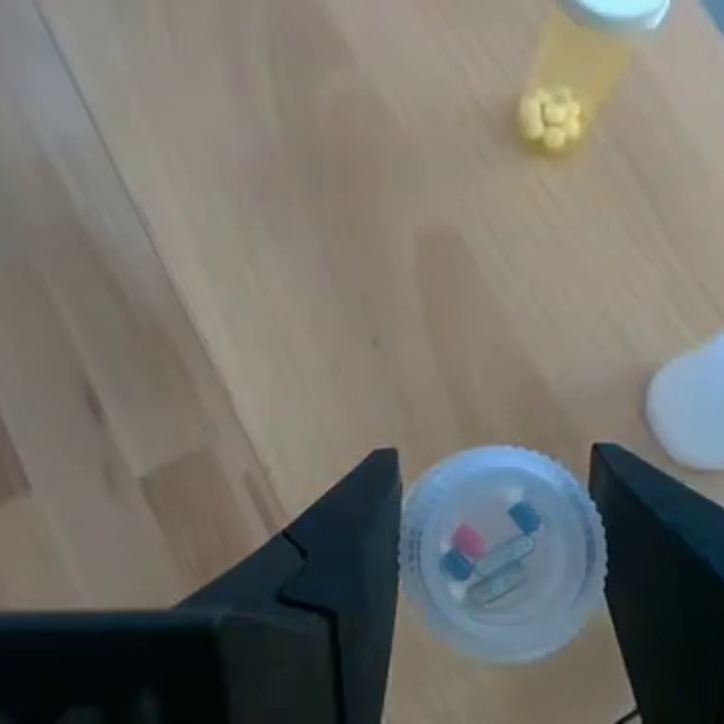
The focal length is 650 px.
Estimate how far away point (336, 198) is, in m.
0.19
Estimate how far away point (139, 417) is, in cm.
32.1
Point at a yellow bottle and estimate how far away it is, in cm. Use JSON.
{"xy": [582, 31], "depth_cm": 15.1}
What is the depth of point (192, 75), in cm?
20.0
